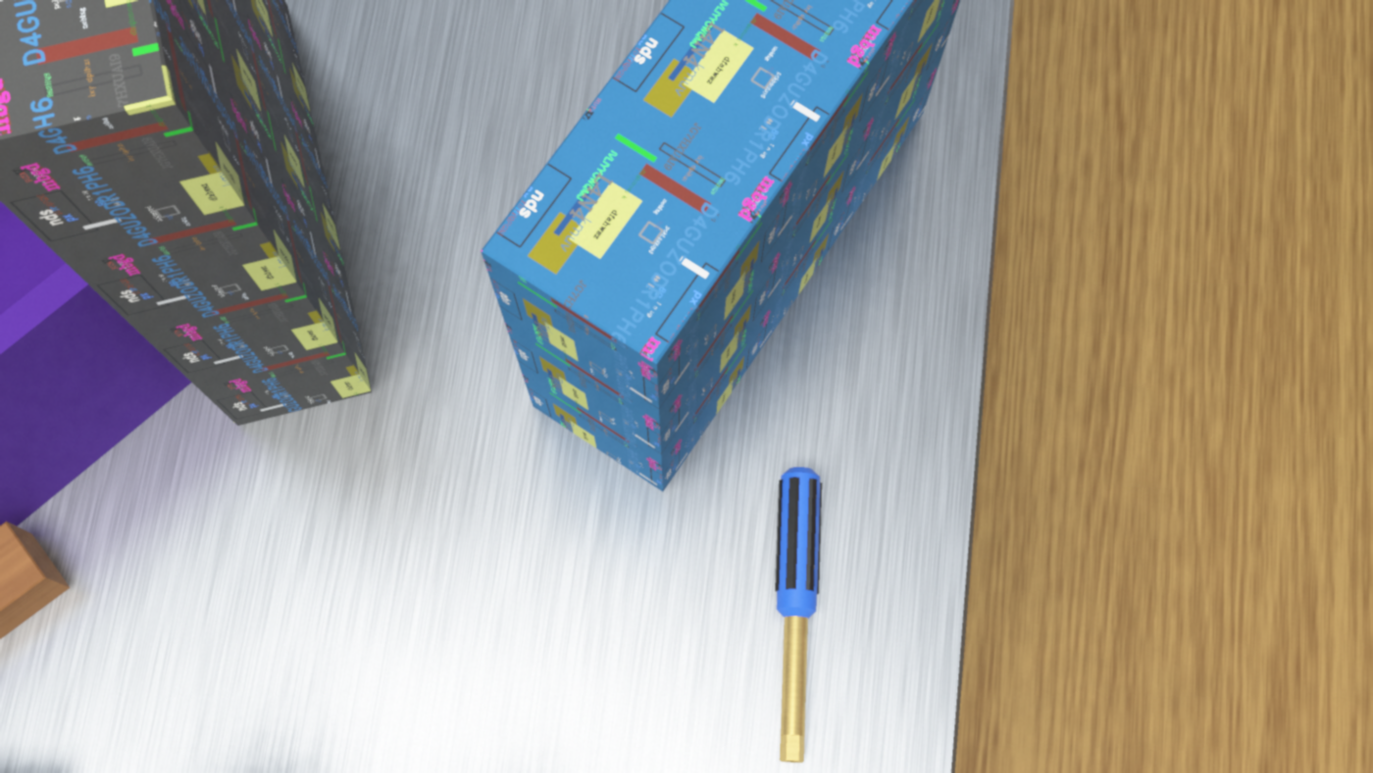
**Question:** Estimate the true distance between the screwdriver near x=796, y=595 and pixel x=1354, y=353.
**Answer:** 1144 millimetres

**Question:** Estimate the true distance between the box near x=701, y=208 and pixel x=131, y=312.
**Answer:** 189 millimetres

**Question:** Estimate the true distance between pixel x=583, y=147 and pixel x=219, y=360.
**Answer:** 174 millimetres

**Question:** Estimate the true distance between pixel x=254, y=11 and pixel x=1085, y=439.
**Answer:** 1120 millimetres

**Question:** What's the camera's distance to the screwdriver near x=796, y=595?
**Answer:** 619 millimetres

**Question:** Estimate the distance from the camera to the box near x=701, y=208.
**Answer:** 487 millimetres

